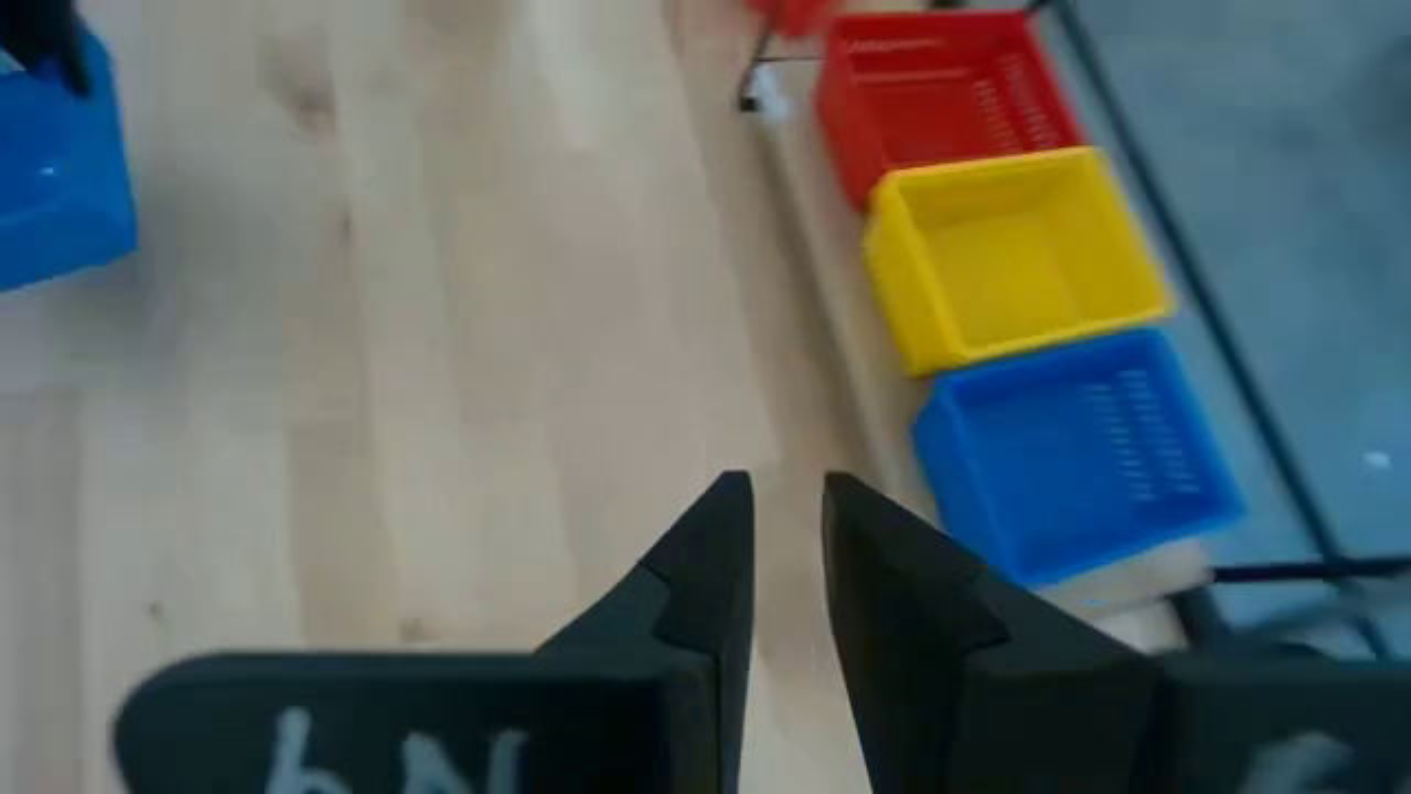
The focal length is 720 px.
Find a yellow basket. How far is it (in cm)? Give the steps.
Pixel: (1010, 267)
Edge pixels: (874, 280), (1134, 220)
Span in pixels = sqrt((1134 - 874)**2 + (280 - 220)**2) = 267 px
Real span ~ 16.1 cm
Depth = focal length * real span / span in pixels = 720 * 16.1 / 267 = 43.4 cm
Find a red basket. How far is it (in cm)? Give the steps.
Pixel: (938, 89)
Edge pixels: (822, 121), (1041, 55)
Span in pixels = sqrt((1041 - 822)**2 + (121 - 55)**2) = 229 px
Real span ~ 15.0 cm
Depth = focal length * real span / span in pixels = 720 * 15.0 / 229 = 47.2 cm
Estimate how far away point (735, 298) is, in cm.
48.4
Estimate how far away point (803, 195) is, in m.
0.47
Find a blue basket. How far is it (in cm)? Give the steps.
Pixel: (1061, 433)
Edge pixels: (938, 499), (1197, 411)
Span in pixels = sqrt((1197 - 938)**2 + (499 - 411)**2) = 274 px
Real span ~ 15.9 cm
Depth = focal length * real span / span in pixels = 720 * 15.9 / 274 = 41.8 cm
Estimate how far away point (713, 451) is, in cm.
44.7
